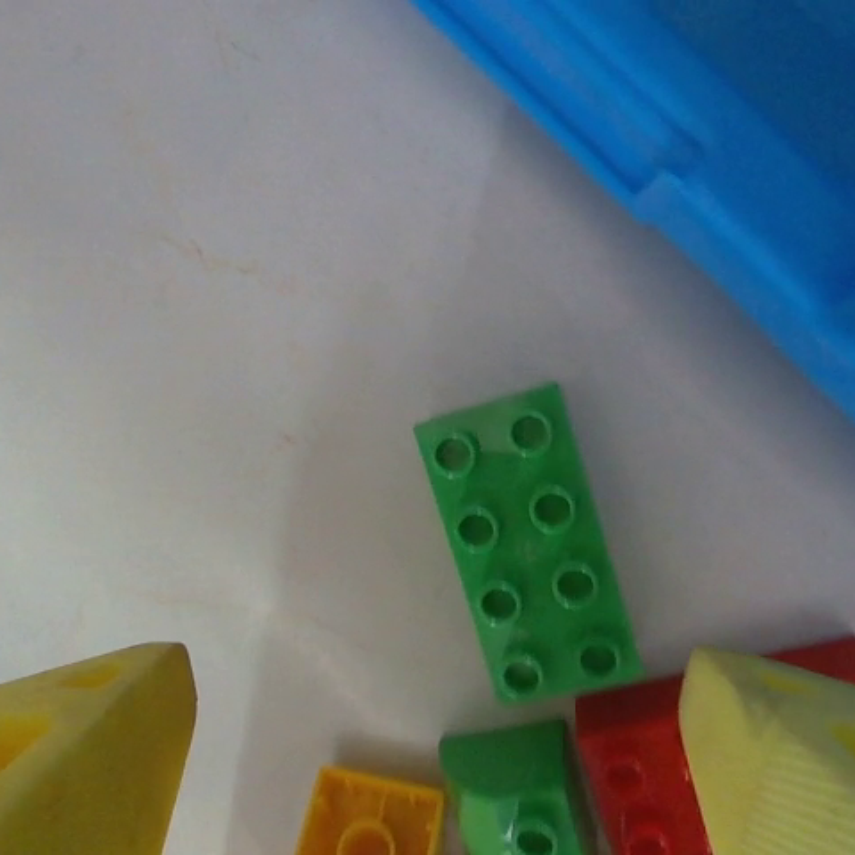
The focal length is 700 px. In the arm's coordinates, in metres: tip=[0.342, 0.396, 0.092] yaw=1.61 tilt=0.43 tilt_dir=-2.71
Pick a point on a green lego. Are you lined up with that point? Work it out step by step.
Green lego: at (528, 542)
Going straight down, the gripper lands at: (481, 571)
Gap right in the picture ≈ 0.010 m
Gap up in the picture ≈ 0.007 m
Picture right, in the arm's axes = (cos(yaw), sin(yaw)) = (cos(1.61), sin(1.61)) = (-0.039, 0.999)
Picture up, in the arm's axes = (-sin(yaw), cos(yaw)) = (-0.999, -0.039)
Move = gap right × picture right + gap up × picture up = 0.010 × (-0.039, 0.999) + 0.007 × (-0.999, -0.039) = (-0.007, 0.010) m
New position = tip + move = (0.342, 0.396) + (-0.007, 0.010) = (0.335, 0.406) m
Distance to move = √((-0.007)² + 0.010²) = 0.012 m
Lined up (within 0.02 m)? 0.012 < 0.02, so yes
